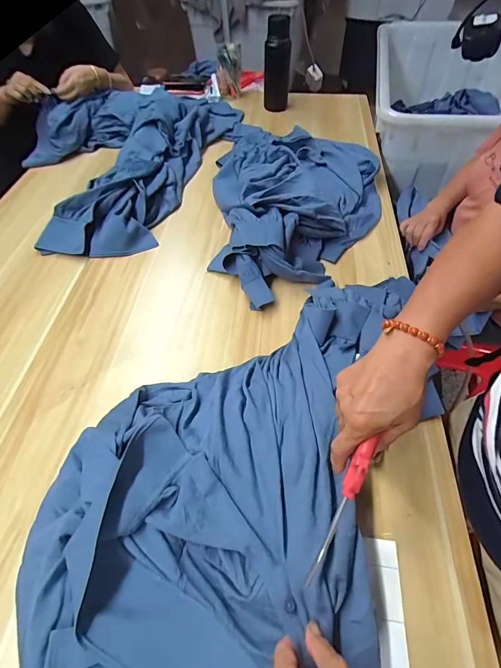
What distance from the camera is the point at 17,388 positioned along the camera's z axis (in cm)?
56.7

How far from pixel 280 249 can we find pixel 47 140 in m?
0.734

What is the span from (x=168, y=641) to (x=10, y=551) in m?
0.240

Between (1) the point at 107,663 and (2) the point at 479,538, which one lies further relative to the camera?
(2) the point at 479,538

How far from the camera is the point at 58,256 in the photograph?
73.8cm

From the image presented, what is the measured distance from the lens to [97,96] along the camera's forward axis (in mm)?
968

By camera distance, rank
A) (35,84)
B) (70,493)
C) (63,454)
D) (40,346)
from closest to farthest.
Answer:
(70,493), (63,454), (40,346), (35,84)

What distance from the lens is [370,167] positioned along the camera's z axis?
0.861 meters

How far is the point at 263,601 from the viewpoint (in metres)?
0.381

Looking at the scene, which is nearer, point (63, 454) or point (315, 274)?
point (63, 454)

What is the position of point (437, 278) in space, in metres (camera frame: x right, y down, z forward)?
(0.189, -0.057, 0.349)

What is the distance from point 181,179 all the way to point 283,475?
30.29 inches

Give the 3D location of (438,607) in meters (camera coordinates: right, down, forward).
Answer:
(0.217, 0.316, 0.406)

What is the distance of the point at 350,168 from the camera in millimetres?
852

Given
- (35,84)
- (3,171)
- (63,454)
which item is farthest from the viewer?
(3,171)

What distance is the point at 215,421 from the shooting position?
46.1 cm

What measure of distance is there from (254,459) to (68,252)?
1.942 ft

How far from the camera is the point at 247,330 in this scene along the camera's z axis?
25.04 inches

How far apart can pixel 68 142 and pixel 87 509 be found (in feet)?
3.068

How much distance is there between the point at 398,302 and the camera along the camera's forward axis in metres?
0.646

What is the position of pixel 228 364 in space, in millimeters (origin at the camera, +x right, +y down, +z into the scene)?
(-38, 53, 598)

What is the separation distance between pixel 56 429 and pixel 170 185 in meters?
0.603
